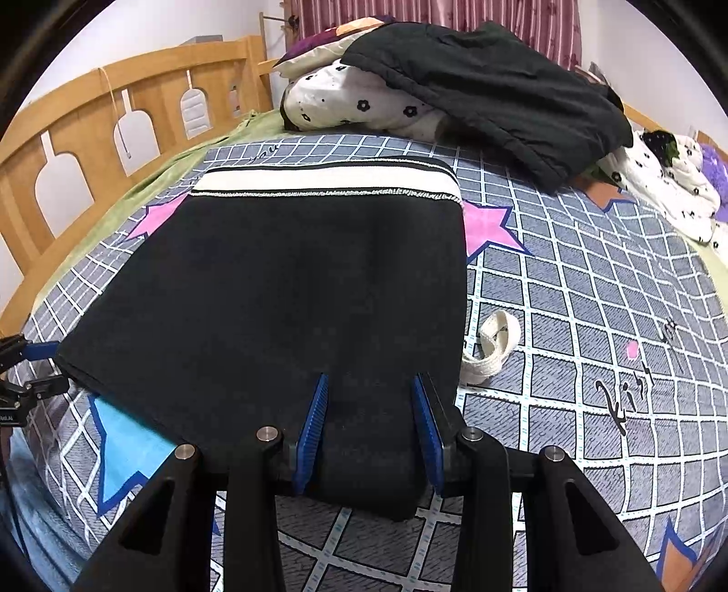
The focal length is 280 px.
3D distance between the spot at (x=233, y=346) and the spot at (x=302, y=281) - 0.057 meters
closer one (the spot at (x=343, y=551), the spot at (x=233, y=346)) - the spot at (x=343, y=551)
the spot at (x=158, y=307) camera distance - 0.166 meters
